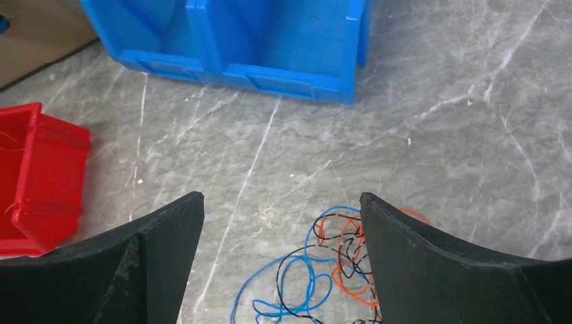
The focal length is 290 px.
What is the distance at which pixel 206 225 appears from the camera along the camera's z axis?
34.0cm

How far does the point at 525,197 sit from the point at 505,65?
136mm

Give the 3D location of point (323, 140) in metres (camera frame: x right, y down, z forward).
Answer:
(0.036, -0.022, 0.328)

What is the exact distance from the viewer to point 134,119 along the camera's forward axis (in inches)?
15.84

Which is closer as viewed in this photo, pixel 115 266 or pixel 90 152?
pixel 115 266

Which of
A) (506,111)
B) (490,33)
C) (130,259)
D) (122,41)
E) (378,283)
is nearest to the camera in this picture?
(130,259)

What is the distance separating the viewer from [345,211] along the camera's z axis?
1.001ft

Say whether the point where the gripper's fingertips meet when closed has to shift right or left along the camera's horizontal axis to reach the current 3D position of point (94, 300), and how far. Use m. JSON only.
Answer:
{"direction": "left", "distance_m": 0.040}

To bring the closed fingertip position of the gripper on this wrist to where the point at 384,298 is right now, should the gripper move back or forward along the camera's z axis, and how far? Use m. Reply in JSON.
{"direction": "back", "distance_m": 0.040}

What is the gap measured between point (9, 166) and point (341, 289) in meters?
0.468

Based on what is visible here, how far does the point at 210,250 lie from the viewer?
332 millimetres

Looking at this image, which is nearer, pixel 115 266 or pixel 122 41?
pixel 115 266

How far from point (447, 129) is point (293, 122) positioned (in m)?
0.164

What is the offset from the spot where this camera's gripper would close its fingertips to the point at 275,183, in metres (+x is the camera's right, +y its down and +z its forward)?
(-0.012, 0.007, 0.182)

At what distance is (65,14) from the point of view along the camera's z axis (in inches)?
15.39

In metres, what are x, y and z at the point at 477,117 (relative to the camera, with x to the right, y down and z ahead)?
(0.189, -0.044, 0.293)

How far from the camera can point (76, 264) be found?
6.2cm

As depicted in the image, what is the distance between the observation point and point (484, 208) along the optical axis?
27.4 cm

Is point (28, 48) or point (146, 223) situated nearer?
point (146, 223)

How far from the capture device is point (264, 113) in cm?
35.4

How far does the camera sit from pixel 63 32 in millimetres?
413

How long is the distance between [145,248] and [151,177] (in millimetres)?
315

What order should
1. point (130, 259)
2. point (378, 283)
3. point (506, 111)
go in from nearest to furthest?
point (130, 259)
point (378, 283)
point (506, 111)

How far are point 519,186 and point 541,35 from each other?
0.524 ft

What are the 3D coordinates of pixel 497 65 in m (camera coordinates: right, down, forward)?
(0.214, -0.099, 0.300)

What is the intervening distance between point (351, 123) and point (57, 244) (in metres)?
0.398

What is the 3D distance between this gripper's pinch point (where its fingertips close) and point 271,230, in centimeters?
18.1
